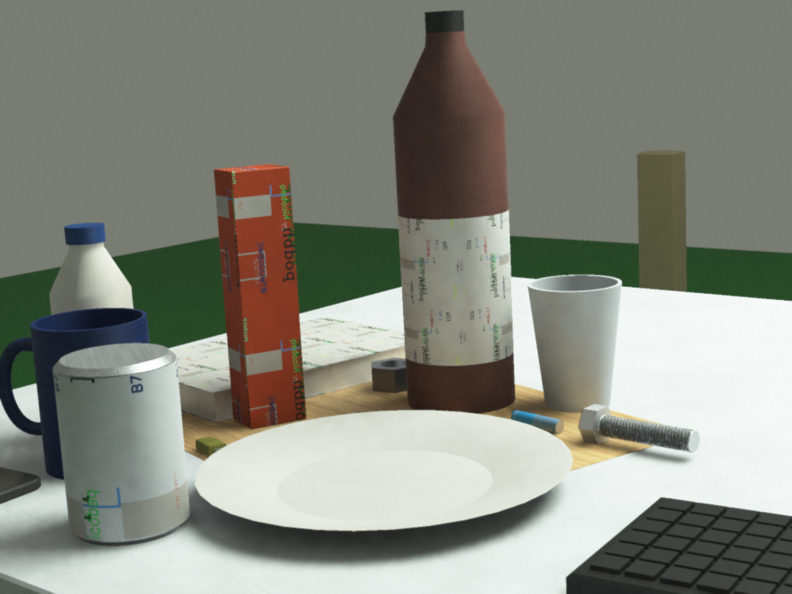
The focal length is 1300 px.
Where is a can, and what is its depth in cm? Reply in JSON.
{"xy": [121, 443], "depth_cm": 76.5}
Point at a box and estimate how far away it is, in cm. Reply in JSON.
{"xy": [261, 294], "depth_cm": 99.6}
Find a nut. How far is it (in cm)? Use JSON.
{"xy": [389, 375], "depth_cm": 109.3}
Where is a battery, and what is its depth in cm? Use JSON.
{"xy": [539, 421], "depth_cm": 96.2}
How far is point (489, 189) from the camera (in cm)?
99.4
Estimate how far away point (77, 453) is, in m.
0.77
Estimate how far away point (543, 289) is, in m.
0.99
